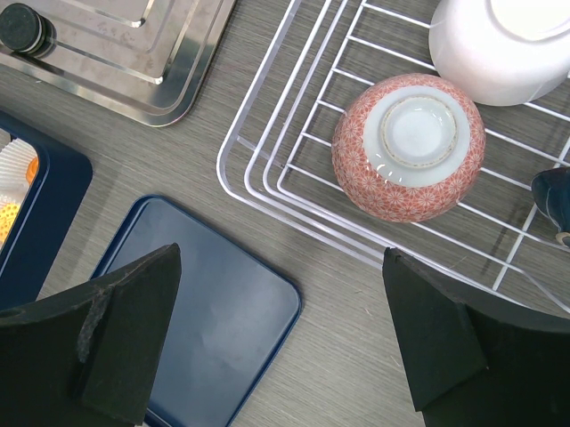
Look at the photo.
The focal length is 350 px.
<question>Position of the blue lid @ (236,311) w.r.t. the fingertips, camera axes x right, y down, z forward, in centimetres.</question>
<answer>(-4.3, 7.2, 16.9)</answer>
